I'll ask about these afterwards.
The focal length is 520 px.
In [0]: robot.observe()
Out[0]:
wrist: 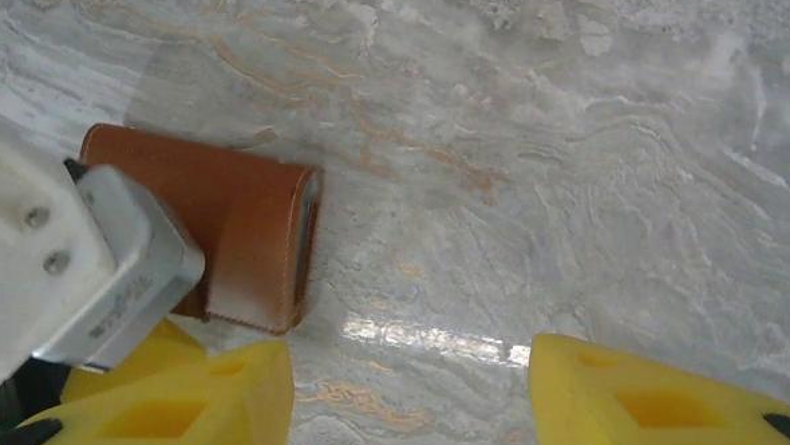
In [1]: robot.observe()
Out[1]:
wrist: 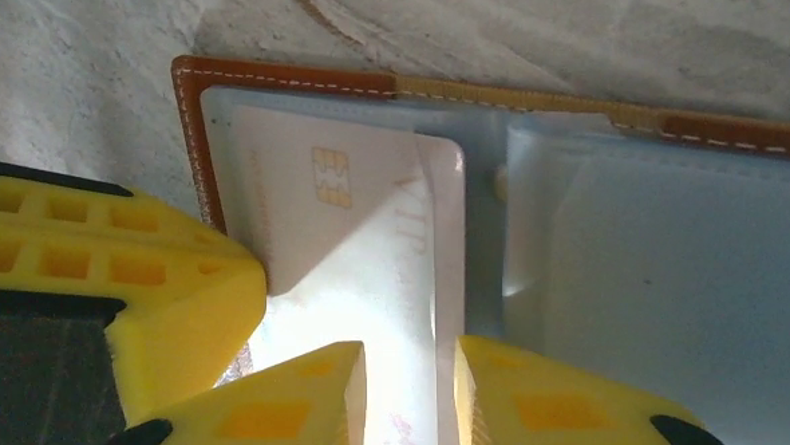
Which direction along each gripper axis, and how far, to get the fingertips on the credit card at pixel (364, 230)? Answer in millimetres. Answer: Left 9 mm / up 18 mm / forward 16 mm.
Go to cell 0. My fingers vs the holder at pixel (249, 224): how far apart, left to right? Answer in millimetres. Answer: Left 62 mm.
